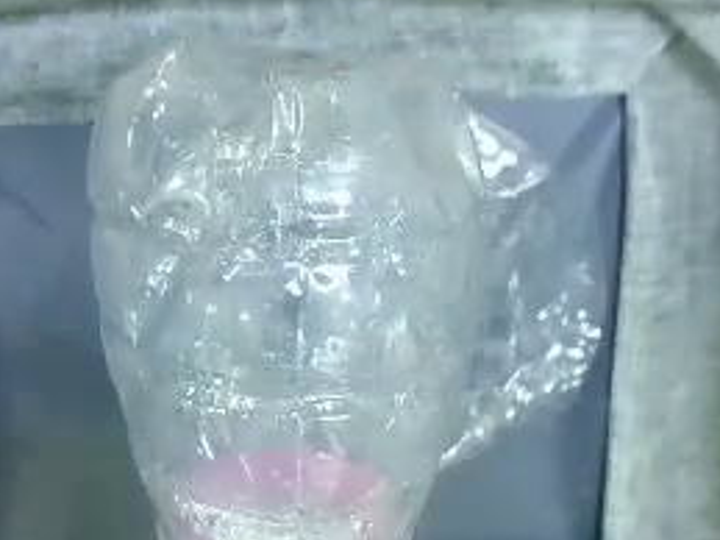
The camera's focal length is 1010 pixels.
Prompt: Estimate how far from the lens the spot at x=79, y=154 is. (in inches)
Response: 10.0 in

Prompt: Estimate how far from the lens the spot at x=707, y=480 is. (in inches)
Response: 11.9 in

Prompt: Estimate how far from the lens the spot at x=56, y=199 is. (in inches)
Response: 10.0 in

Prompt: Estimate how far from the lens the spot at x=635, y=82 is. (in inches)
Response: 11.4 in

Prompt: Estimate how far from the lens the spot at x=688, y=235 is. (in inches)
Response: 11.7 in

